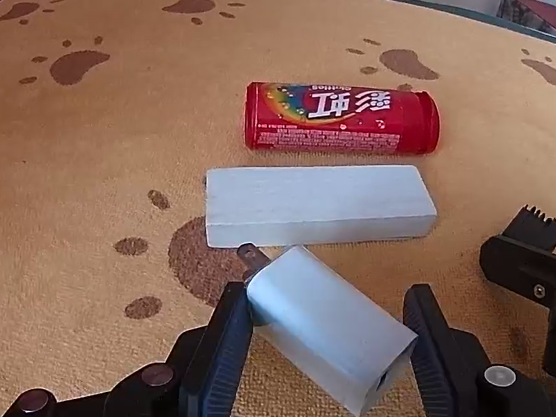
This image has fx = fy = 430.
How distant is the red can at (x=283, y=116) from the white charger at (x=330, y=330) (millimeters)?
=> It's about 106 millimeters.
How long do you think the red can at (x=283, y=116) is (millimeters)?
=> Approximately 90 millimeters.
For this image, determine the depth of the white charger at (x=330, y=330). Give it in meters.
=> Roughly 0.101 meters.
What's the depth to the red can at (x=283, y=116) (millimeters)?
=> Depth: 183 millimeters.
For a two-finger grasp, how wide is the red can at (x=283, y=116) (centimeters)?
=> Best guess: 3.1 centimeters.
